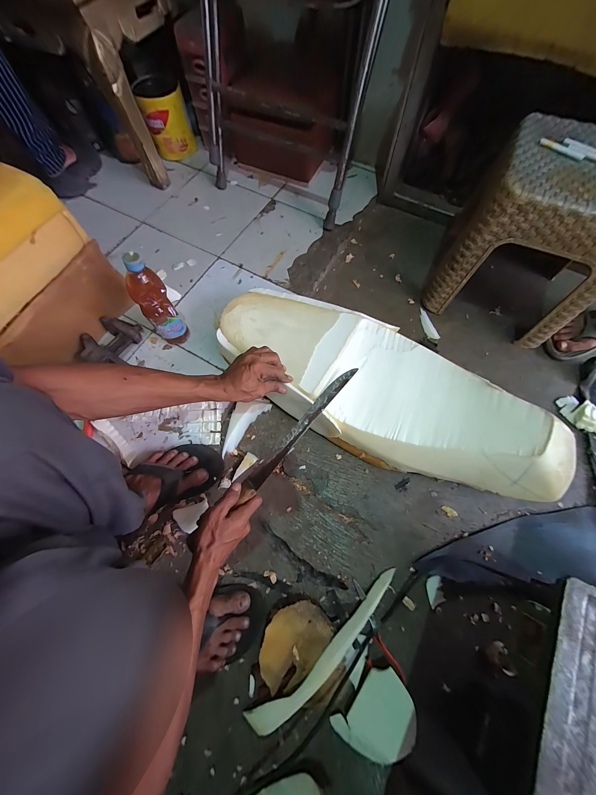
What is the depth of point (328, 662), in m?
0.428
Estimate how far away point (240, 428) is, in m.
0.608
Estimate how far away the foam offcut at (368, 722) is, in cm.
41.4
